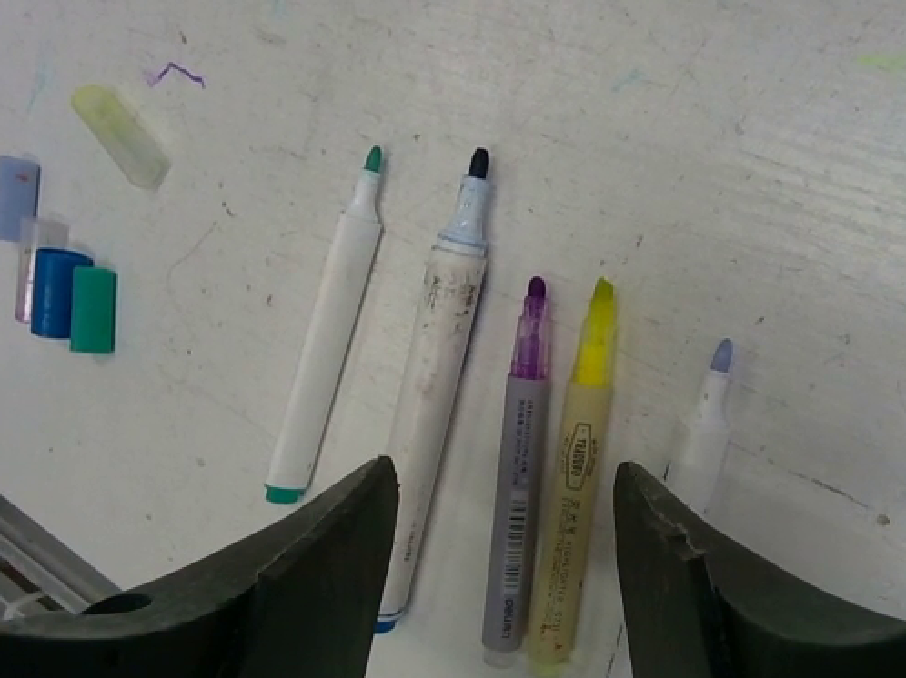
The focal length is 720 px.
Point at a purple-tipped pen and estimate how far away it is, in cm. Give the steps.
Position in the image: (530, 351)
Endpoints: (528, 379), (538, 277)
Span in pixels = sqrt((538 - 528)**2 + (379 - 277)**2) = 102 px
Physical span ~ 2.6 cm
Distance from the camera = focal length * physical span / span in pixels = 720 * 2.6 / 102 = 18.4 cm
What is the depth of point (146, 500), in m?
0.262
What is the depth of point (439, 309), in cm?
18.4
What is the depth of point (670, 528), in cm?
10.5
